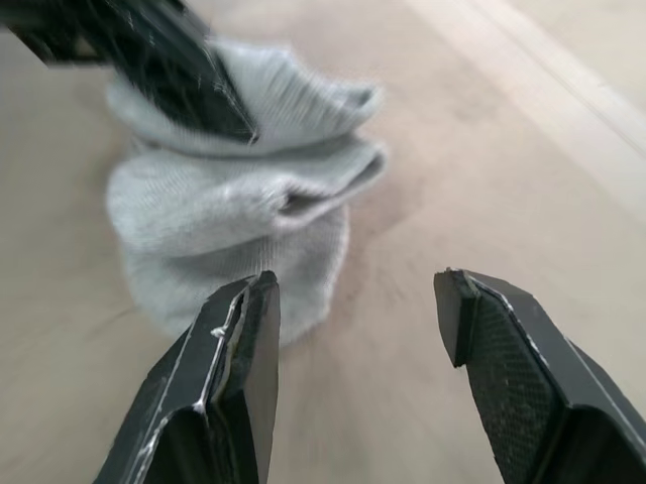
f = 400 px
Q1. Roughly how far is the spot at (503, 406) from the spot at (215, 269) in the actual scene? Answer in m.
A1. 0.089

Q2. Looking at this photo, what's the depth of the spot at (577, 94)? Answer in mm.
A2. 181

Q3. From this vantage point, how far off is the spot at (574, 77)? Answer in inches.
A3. 7.3

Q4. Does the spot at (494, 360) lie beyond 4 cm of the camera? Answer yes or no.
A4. yes

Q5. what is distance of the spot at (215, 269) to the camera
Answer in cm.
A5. 12.6

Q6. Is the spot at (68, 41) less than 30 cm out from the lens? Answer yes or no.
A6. yes

